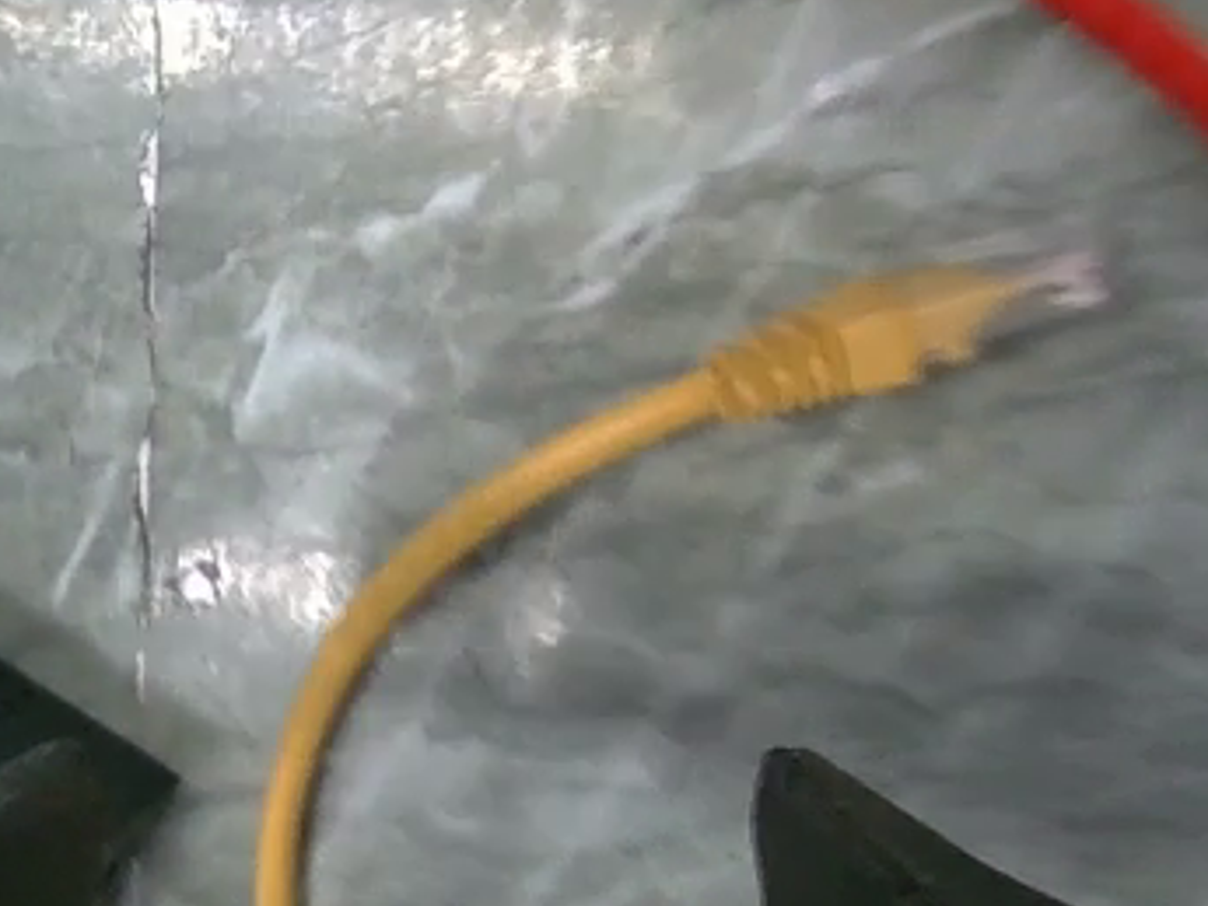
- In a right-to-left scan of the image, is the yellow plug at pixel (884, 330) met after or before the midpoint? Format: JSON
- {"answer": "before"}
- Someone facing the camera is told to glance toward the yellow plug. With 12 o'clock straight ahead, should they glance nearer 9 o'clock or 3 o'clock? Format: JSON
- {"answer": "9 o'clock"}
